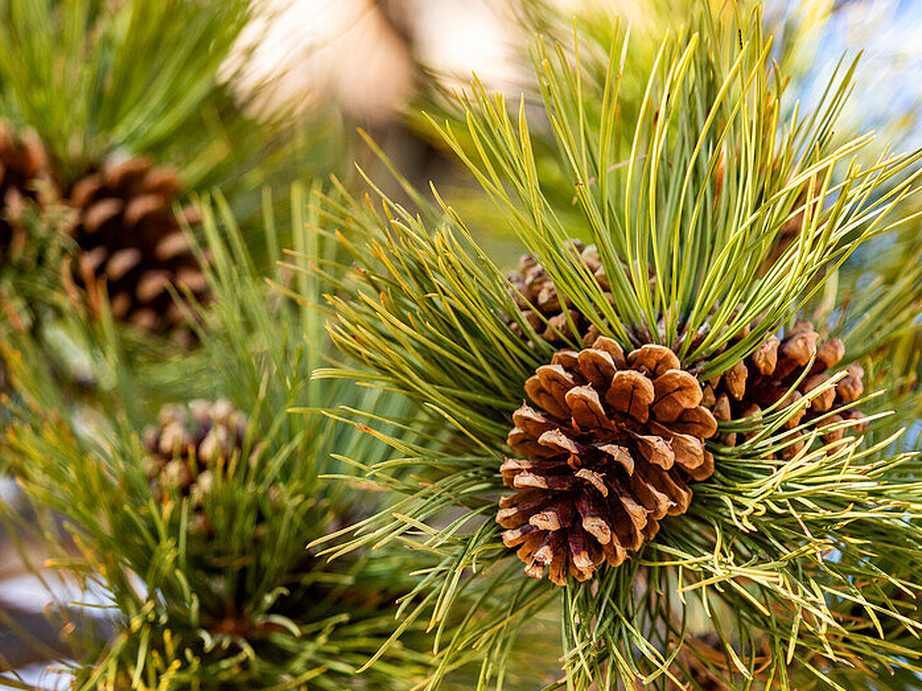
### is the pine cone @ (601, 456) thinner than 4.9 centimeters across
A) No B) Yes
A)

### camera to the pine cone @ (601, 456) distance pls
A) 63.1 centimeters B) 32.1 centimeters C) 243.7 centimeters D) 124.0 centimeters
B)

